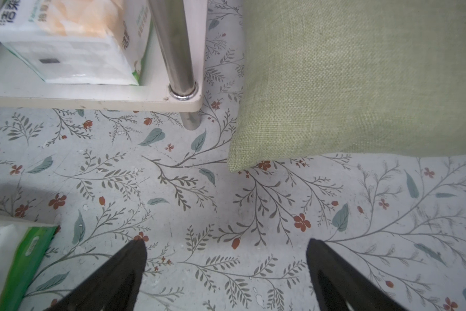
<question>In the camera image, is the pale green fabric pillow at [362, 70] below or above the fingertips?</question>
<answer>Above</answer>
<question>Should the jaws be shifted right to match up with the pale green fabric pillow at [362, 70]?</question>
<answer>Yep</answer>
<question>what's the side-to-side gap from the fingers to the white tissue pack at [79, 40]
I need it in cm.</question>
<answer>11.3 centimeters left</answer>
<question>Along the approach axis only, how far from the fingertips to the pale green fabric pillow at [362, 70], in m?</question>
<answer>0.087 meters</answer>
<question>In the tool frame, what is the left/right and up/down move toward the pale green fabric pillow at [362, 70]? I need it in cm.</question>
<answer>10.6 centimeters right, 8.0 centimeters up</answer>
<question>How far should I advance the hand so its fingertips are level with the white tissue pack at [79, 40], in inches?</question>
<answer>3.6 inches</answer>
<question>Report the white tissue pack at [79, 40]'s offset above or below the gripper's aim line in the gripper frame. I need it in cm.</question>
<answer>9.9 centimeters up</answer>
